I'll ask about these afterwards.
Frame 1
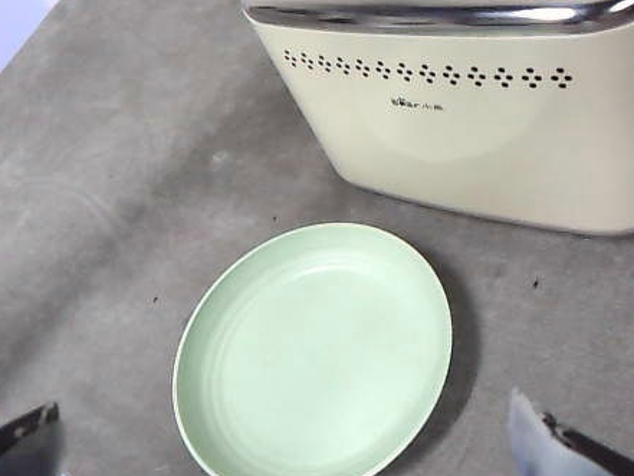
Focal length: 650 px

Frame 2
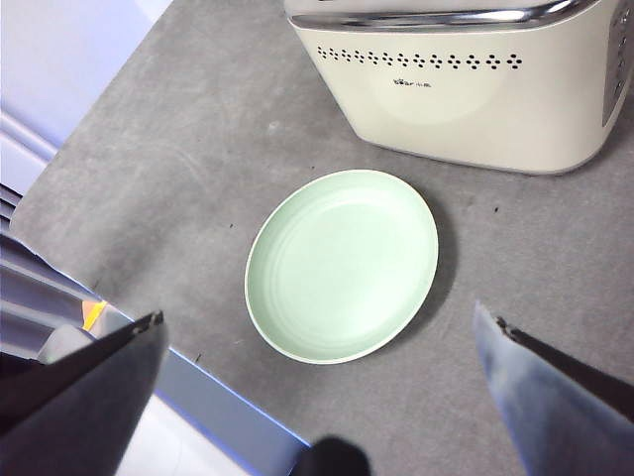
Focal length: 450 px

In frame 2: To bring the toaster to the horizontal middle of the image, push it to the left.
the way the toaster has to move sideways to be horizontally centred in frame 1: left.
